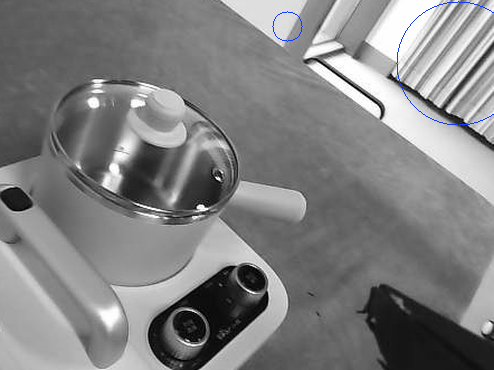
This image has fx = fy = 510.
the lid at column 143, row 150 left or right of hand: left
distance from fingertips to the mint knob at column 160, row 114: 10.6 inches
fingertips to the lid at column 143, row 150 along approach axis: 10.0 inches
